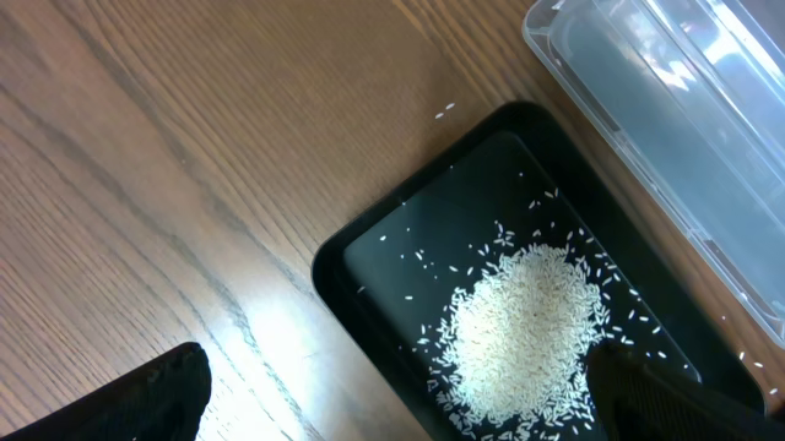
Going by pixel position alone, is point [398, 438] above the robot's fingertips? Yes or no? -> No
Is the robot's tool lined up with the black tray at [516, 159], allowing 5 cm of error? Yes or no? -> No
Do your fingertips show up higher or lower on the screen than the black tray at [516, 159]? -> Lower
